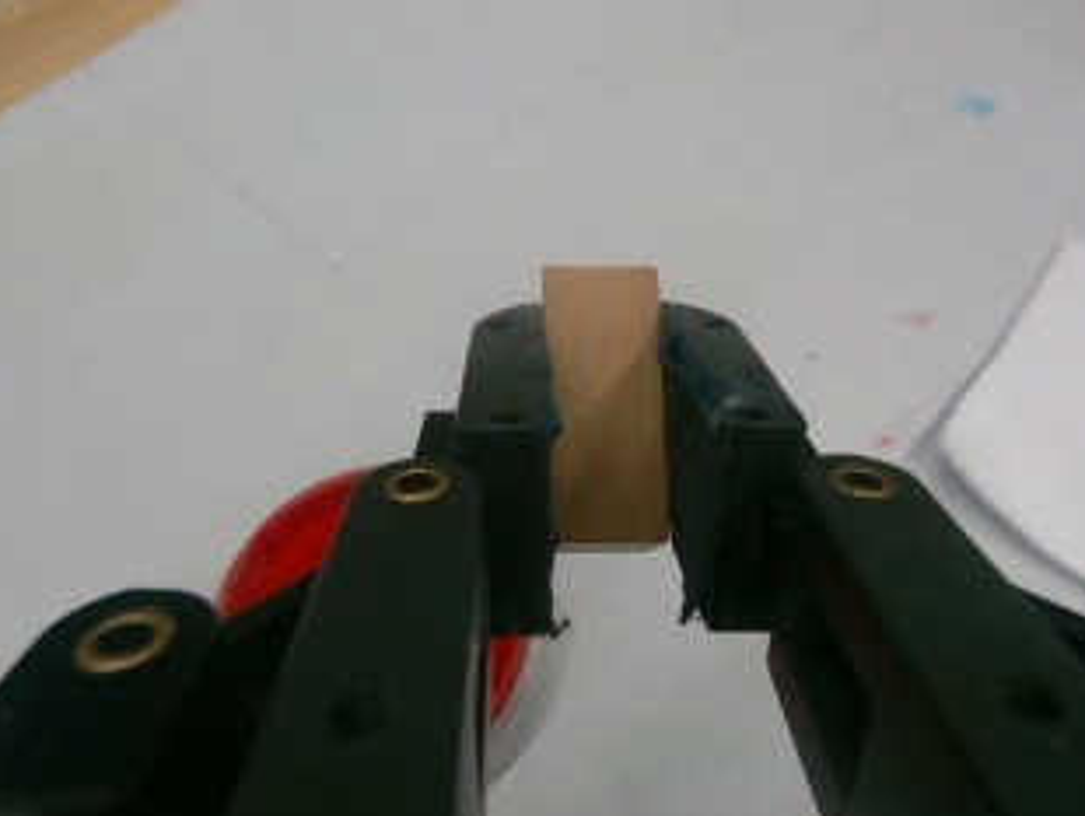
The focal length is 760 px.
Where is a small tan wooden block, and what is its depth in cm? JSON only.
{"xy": [607, 460], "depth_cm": 10.3}
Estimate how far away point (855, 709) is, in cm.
7.2
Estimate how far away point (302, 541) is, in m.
0.193
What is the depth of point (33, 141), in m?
0.275
